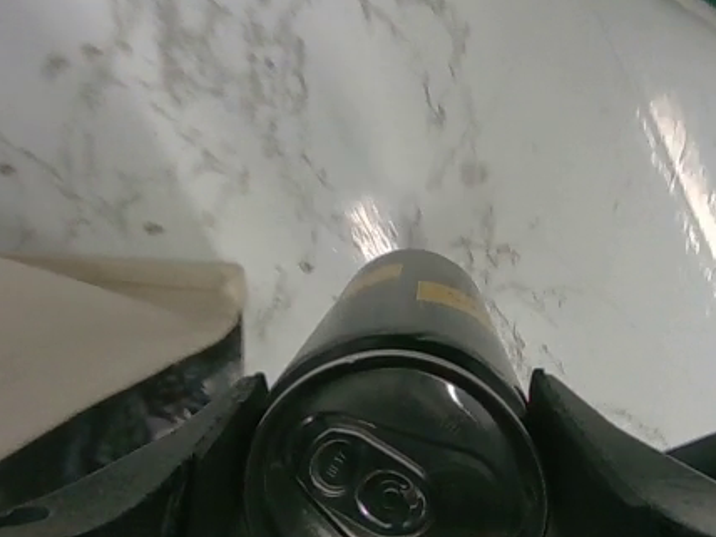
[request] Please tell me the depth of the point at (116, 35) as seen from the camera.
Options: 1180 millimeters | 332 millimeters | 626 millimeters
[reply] 332 millimeters
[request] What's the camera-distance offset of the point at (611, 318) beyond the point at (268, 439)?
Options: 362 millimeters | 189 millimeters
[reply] 189 millimeters
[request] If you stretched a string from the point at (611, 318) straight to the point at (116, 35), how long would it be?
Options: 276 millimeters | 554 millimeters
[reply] 276 millimeters
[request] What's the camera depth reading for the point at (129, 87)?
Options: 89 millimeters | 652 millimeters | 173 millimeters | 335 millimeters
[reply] 335 millimeters
